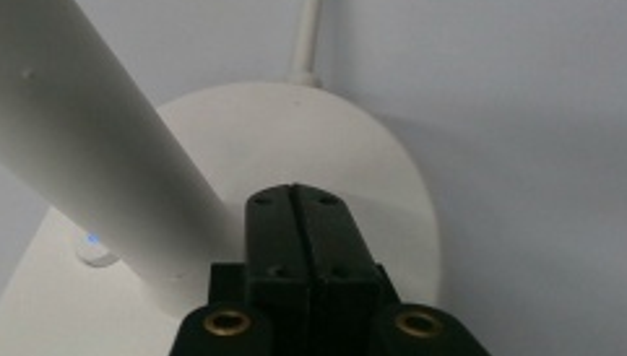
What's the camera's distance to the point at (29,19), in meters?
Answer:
0.059m
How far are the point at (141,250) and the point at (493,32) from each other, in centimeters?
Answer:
12.4cm
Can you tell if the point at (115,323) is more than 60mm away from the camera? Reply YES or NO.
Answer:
YES
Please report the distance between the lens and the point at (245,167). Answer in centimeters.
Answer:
13.4cm
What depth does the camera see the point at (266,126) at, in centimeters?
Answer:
13.9cm
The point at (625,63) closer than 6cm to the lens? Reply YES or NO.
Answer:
NO
